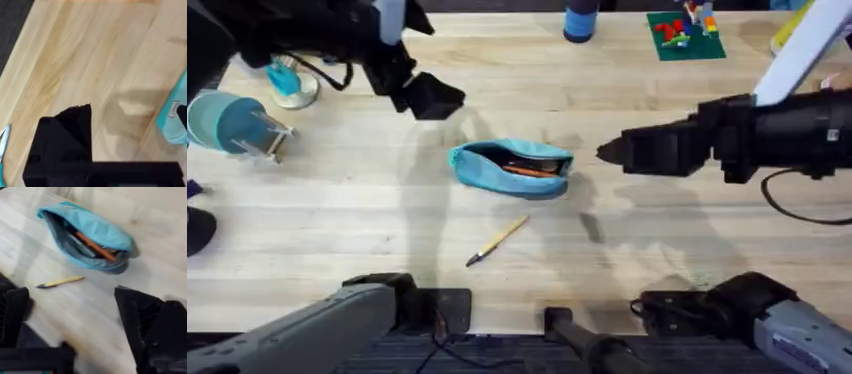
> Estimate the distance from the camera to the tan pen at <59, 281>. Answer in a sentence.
Relative to the camera, the tan pen at <59, 281> sits at a depth of 477 millimetres.
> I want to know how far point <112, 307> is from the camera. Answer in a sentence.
Seen from the camera, point <112, 307> lies at a depth of 423 millimetres.
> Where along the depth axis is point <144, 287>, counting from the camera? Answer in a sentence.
Point <144, 287> is at a depth of 398 millimetres.
